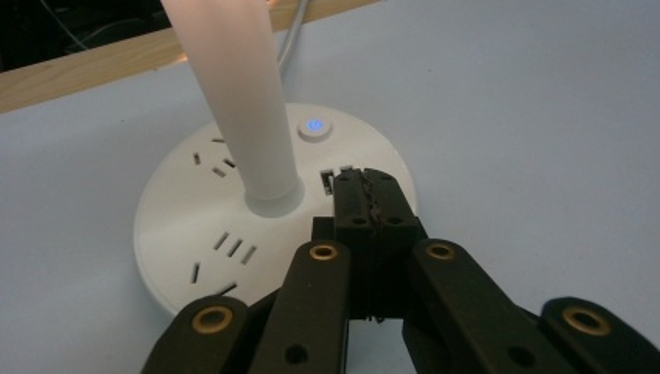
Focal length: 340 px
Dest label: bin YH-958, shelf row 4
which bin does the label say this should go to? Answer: Bin YH-958
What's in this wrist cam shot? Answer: A black gripper is over a round white power-strip-like base with socket slots, a lit button and a white column, on a pale surface.
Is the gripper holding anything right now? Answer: Nothing held; jaws look closed and empty.
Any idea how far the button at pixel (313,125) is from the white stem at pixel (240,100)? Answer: Approximately 7.0 cm.
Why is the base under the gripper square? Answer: It isn't square, the base is round.
